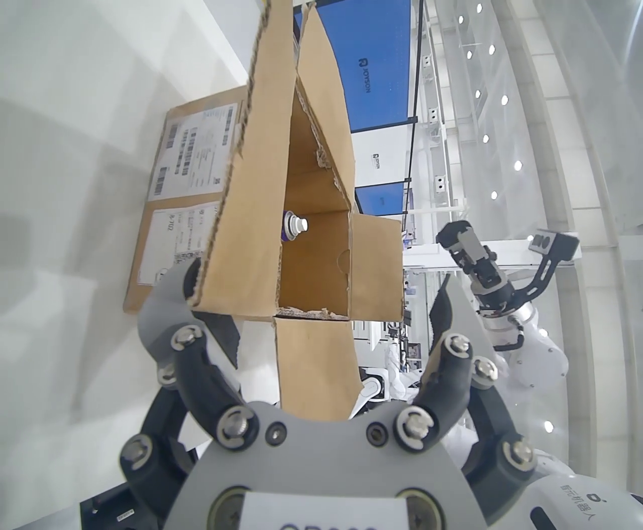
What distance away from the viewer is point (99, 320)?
203 mm

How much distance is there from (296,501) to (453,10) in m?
9.497

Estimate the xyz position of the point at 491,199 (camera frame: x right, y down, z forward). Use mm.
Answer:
(3927, -1590, 5636)

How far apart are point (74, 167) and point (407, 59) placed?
2877 mm

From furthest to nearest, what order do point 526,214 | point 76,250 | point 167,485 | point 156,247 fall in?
1. point 526,214
2. point 156,247
3. point 76,250
4. point 167,485

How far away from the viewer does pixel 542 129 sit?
4386 millimetres

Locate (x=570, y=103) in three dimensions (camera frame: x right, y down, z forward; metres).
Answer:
(4.615, -3.079, 4.030)

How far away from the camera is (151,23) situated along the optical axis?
240 mm

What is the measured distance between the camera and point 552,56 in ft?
13.705

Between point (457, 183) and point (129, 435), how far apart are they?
7.001 meters

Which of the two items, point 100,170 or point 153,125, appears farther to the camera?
point 153,125

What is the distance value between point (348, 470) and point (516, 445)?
0.158 ft

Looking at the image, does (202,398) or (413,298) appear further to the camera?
(413,298)

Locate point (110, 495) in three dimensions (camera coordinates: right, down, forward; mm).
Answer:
(-205, 217, 200)

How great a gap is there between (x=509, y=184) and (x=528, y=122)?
1294 millimetres

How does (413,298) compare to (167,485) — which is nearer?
(167,485)

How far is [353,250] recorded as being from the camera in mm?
492

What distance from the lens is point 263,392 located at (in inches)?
17.97

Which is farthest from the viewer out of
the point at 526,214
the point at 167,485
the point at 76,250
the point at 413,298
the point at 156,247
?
the point at 413,298

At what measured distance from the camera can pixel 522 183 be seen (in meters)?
4.865

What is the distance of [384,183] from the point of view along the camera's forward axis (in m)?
4.149

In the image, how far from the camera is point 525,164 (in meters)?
4.774

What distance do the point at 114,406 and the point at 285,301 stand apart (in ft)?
1.022
